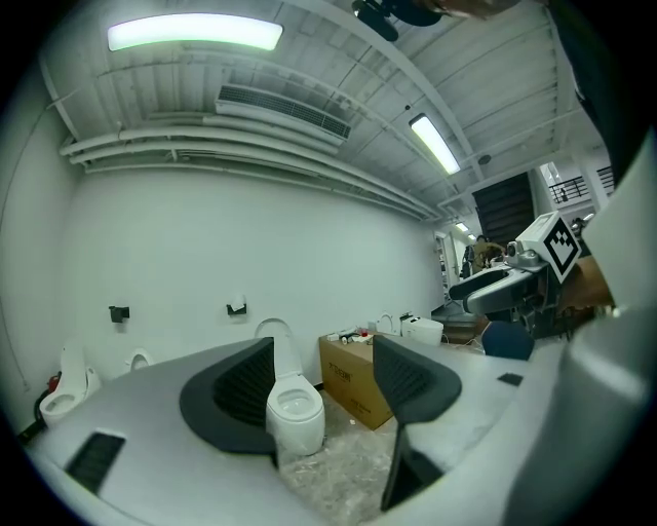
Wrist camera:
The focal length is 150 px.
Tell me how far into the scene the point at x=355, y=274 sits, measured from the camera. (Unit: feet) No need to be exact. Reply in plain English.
As far as I can tell, the point at x=355, y=274 is 7ft from the camera.
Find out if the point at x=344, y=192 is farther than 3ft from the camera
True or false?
True
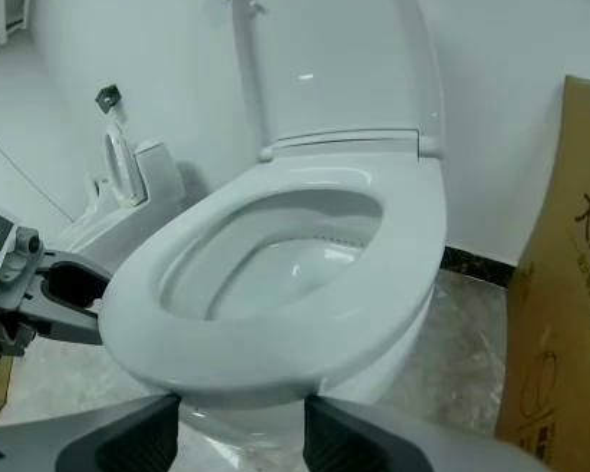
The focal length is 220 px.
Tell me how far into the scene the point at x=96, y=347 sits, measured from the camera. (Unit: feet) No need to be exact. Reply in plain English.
As far as I can tell, the point at x=96, y=347 is 2ft from the camera.
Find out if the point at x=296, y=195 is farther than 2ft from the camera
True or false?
False
